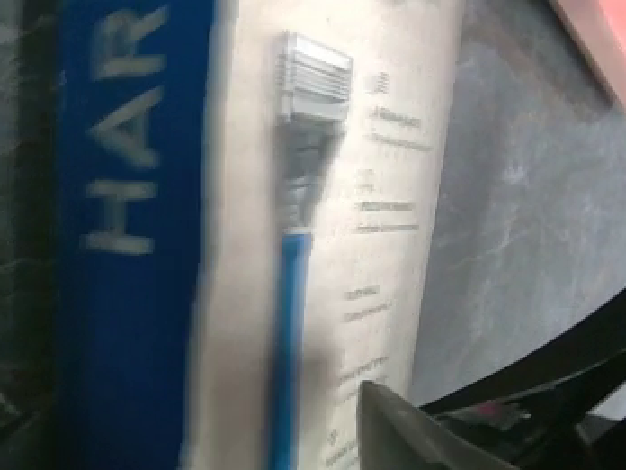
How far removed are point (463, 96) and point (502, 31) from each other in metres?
0.040

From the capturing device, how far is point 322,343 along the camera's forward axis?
15.5 cm

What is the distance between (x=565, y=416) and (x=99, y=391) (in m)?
0.168

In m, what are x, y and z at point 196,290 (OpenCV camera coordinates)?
(-0.019, 0.009, 0.113)

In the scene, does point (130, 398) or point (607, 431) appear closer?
point (130, 398)

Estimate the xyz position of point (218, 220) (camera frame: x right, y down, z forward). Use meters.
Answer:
(-0.015, -0.002, 0.114)

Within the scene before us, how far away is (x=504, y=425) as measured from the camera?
22.9 cm

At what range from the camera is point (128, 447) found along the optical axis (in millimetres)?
115

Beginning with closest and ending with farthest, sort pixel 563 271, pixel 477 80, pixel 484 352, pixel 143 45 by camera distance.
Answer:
pixel 143 45 < pixel 477 80 < pixel 484 352 < pixel 563 271

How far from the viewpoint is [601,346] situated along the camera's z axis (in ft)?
0.745

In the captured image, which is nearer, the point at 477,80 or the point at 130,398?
the point at 130,398

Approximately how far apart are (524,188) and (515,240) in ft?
0.082

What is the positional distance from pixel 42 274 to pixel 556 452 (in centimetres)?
18.4

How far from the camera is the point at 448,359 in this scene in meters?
0.314

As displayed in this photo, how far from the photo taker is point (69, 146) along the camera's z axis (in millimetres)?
120

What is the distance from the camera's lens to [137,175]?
11.4 cm

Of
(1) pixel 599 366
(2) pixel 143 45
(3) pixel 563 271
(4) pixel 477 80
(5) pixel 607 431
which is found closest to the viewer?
(2) pixel 143 45

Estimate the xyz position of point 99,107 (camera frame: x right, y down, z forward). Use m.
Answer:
(-0.035, -0.021, 0.116)

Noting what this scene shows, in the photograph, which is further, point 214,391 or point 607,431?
point 607,431

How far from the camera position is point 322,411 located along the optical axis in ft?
0.526

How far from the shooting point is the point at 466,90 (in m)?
0.283
